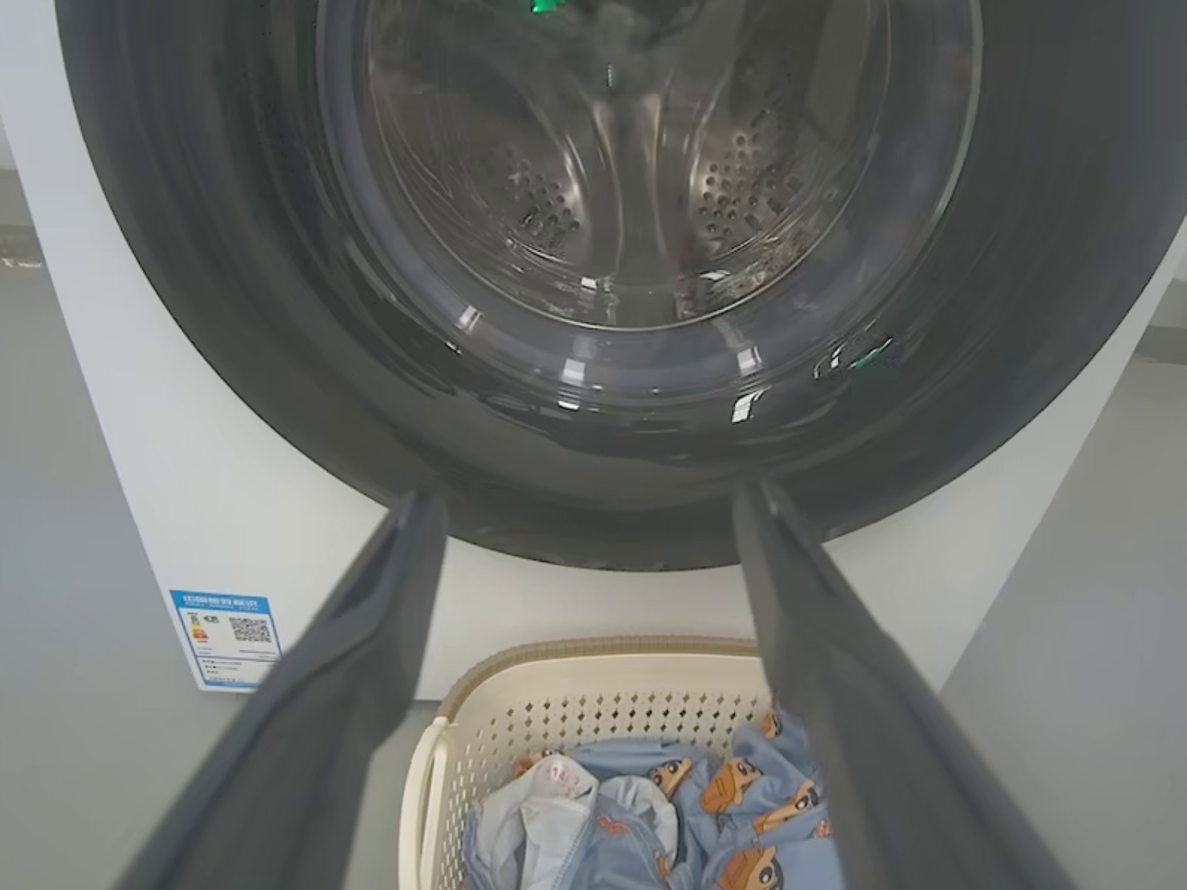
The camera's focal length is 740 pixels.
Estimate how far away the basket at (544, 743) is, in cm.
44.3
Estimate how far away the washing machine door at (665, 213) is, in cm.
31.3
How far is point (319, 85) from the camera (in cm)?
32.0
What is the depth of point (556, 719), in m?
0.496
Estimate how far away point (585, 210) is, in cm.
39.3
